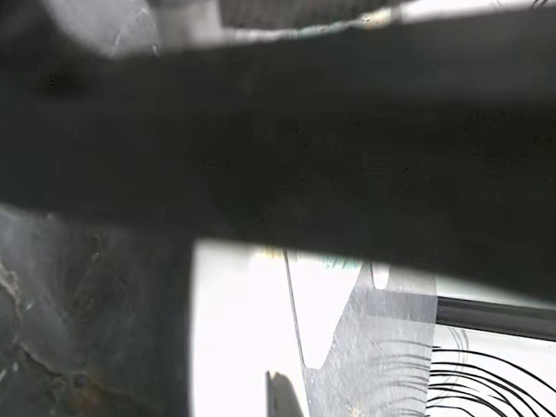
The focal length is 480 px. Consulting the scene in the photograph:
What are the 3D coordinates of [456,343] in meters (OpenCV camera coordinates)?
(0.261, 0.180, 0.783)

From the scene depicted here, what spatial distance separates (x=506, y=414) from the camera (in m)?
0.688

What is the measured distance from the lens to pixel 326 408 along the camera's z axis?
0.307 meters

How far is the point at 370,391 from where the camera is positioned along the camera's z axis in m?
0.405

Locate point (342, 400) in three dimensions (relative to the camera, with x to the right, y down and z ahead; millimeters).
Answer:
(39, 112, 337)

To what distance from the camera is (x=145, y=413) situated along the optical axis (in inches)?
6.04

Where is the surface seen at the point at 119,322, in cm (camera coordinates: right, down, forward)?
(-4.6, 3.0, 14.1)

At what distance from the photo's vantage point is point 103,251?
133 mm

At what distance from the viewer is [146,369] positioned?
0.153 metres

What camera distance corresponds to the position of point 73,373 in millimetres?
127

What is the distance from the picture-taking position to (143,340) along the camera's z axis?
151mm

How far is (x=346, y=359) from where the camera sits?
34.4 cm
